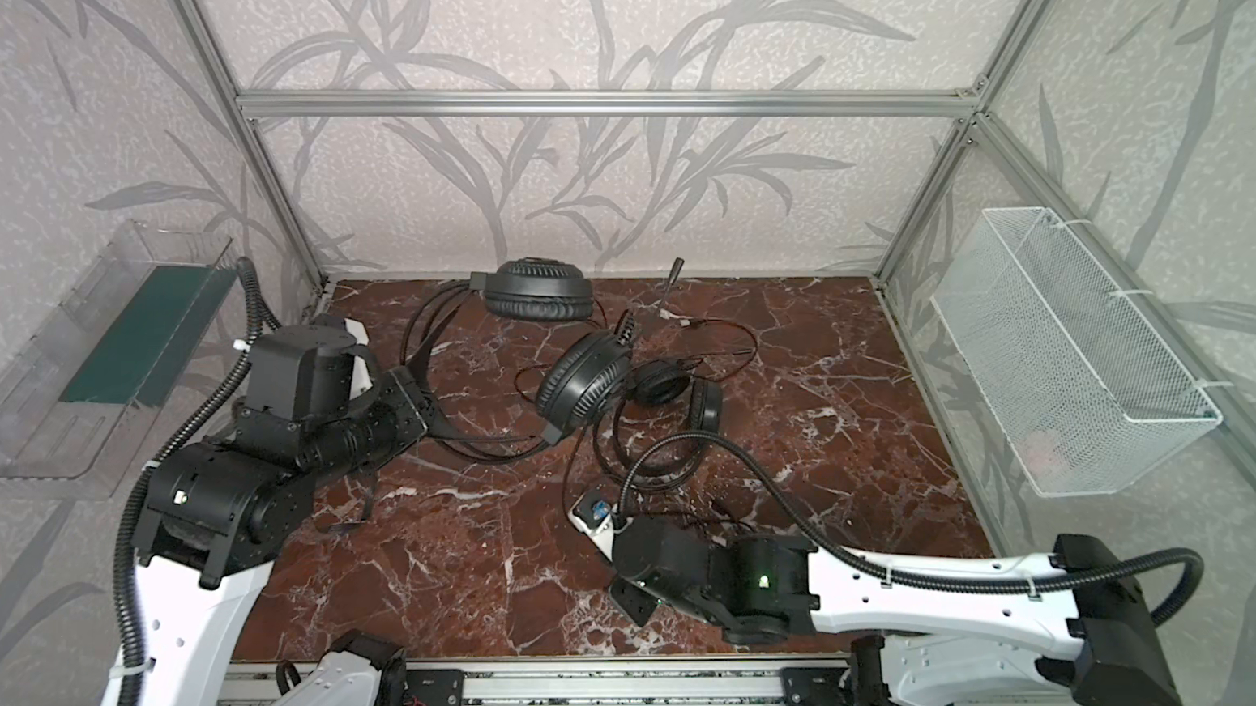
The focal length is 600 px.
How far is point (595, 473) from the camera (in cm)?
95.8
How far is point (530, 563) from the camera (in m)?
0.872
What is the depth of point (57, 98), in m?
0.655
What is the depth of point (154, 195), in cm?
81.3
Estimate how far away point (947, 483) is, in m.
0.950
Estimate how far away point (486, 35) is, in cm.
90.1
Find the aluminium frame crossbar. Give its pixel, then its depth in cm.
(249, 104), 95.7 cm
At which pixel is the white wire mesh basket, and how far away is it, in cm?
(1072, 413), 79.0 cm
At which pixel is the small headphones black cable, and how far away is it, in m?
(685, 322), 1.157 m
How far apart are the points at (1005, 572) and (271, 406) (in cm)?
55.0
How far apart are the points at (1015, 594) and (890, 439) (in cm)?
60.6
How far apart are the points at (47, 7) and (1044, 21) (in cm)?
126.2
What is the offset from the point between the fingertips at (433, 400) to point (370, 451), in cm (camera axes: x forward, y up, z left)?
-13.2, -2.7, 2.1
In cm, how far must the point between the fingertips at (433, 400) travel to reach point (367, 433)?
13.7
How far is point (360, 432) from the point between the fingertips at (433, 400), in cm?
14.5
